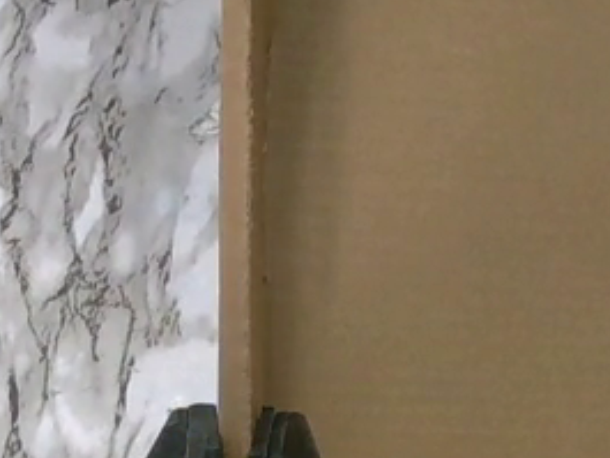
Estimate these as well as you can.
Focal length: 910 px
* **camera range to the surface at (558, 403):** 19.1 centimetres
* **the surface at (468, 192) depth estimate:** 19.4 centimetres
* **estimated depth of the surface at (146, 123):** 23.2 centimetres
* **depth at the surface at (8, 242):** 22.8 centimetres
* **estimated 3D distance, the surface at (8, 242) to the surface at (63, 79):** 4.4 centimetres
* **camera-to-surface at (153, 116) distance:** 23.2 centimetres
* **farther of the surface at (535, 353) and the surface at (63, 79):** the surface at (63, 79)
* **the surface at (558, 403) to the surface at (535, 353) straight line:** 1.2 centimetres
